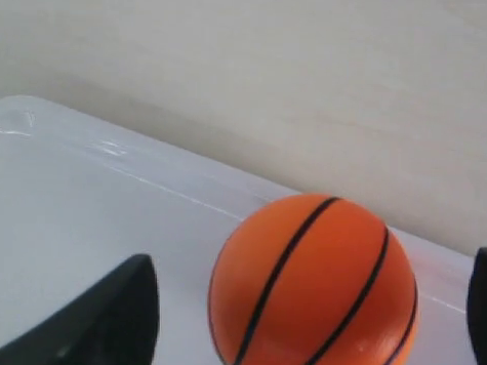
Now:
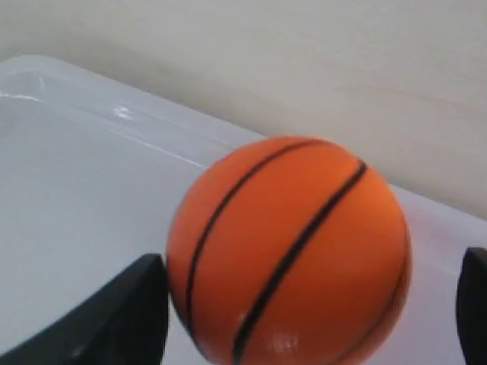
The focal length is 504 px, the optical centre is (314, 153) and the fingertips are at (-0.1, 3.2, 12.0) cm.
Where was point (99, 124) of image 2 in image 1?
[91, 159]
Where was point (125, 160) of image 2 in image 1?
[115, 190]
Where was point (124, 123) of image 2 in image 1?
[115, 159]
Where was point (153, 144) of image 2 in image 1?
[140, 176]
